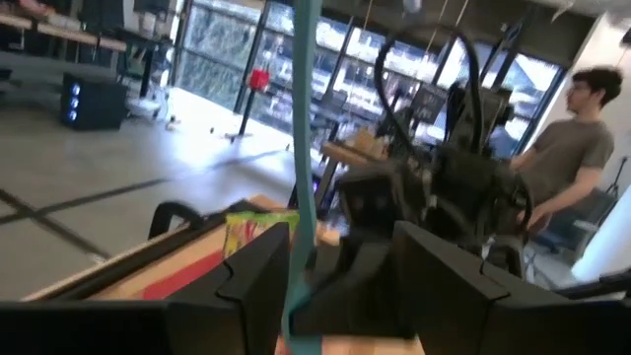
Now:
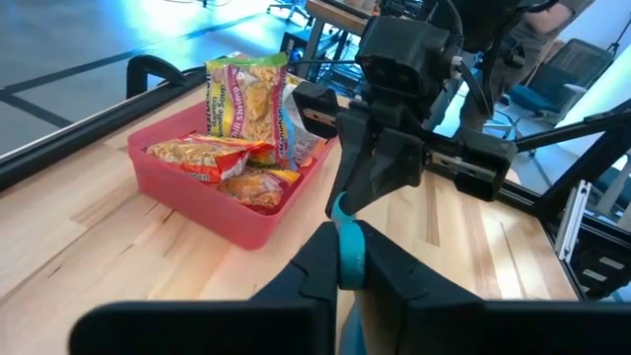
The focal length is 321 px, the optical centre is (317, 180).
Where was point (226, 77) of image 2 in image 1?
[243, 233]
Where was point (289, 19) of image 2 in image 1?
[306, 154]
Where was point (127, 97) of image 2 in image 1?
[149, 236]
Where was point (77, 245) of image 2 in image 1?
out of view
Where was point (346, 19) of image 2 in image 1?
[356, 161]
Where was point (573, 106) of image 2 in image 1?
[587, 244]
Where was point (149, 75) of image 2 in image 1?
[173, 216]
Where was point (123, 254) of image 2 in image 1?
out of view
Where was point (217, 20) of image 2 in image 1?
[241, 154]
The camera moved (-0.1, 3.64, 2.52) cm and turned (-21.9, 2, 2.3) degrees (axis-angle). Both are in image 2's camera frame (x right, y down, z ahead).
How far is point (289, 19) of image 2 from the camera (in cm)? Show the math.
Same point in image 1: (306, 154)
Lens distortion: small
With the camera's turn undone = (306, 154) rotated by (21.9, -2, -2.3) degrees = (289, 20)
Disparity in y = 20 - 19 = 1 px, too small to triangulate
Estimated depth: about 425.3 cm
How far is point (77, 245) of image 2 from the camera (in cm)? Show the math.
Same point in image 1: out of view, so can't triangulate
Estimated depth: about 30.2 cm
